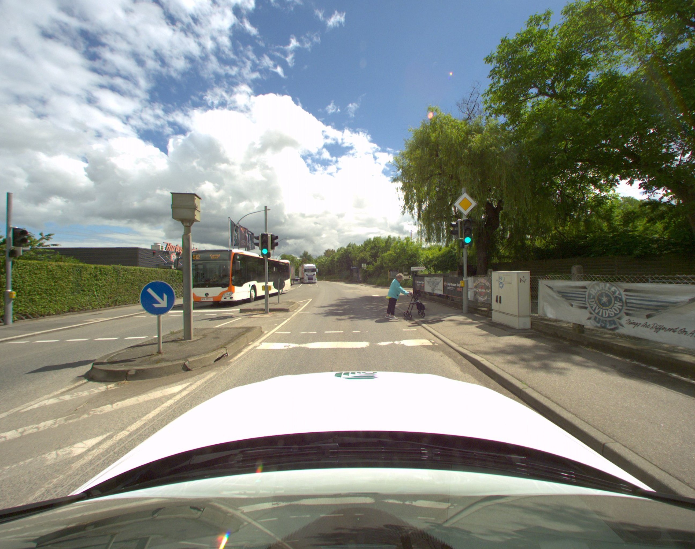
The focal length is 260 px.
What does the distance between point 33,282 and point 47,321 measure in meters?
1.48

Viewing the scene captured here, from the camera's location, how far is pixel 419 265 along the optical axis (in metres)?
36.2

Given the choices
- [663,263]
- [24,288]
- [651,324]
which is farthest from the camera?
[663,263]

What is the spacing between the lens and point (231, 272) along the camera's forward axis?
13171 mm

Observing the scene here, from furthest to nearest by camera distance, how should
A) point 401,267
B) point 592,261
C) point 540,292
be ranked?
point 401,267
point 592,261
point 540,292

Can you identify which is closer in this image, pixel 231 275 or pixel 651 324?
pixel 651 324

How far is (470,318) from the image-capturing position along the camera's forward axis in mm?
7794

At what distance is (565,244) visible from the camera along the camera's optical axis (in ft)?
57.2

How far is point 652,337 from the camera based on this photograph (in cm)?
372

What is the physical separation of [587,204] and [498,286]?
52.0 ft

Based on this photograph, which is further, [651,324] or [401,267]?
[401,267]

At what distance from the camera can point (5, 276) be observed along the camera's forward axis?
848 centimetres

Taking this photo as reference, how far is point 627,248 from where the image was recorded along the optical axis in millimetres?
13250

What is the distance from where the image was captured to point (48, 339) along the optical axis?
6.81 meters

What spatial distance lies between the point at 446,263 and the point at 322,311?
94.0 feet

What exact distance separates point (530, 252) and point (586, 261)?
413 cm

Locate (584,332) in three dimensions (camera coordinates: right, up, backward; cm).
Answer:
(440, -112, -494)

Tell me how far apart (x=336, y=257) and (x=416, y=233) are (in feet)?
181

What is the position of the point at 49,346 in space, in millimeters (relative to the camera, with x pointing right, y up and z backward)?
(-7022, -1679, -6023)

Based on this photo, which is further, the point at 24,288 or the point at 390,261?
the point at 390,261

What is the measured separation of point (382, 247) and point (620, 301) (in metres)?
38.2

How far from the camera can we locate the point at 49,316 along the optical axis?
9795 millimetres

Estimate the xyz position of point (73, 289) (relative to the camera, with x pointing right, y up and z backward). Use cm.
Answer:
(-1139, -68, -1061)
